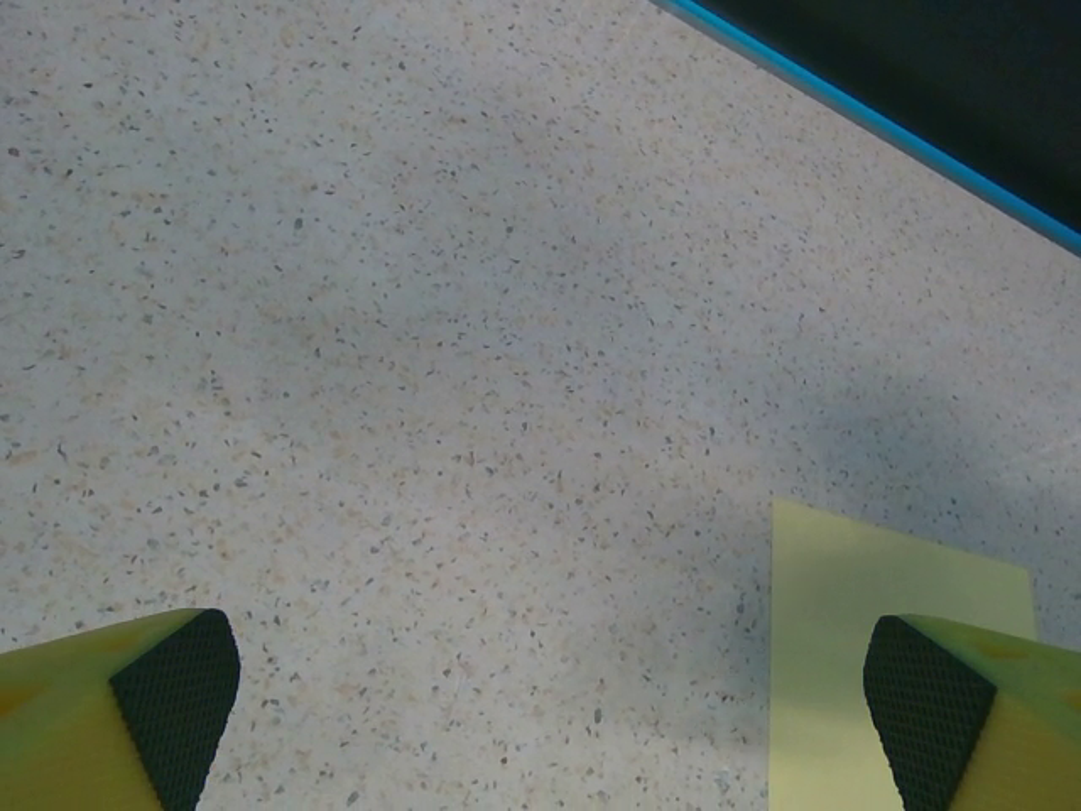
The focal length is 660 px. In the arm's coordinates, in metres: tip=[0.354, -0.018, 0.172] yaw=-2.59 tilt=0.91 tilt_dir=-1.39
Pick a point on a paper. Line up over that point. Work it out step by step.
Paper: pixel (845, 627)
Spot straight below the gripper: (359, 647)
Gap right in the picture ≈ 0.232 m
Gap up in the picture ≈ 0.011 m
Picture right, in the arm's axes = (cos(yaw), sin(yaw)) = (cos(-2.59), sin(-2.59)) = (-0.852, -0.524)
Picture up, in the arm's axes = (-sin(yaw), cos(yaw)) = (0.524, -0.852)
Move = gap right × picture right + gap up × picture up = 0.232 × (-0.852, -0.524) + 0.011 × (0.524, -0.852) = (-0.192, -0.131) m
Target = tip + move = (0.354, -0.018) + (-0.192, -0.131) = (0.162, -0.149) m
Distance to move = √((-0.192)² + (-0.131)²) = 0.232 m
Lined up before the move (within 0.02 m)? 0.232 ≥ 0.02, so no
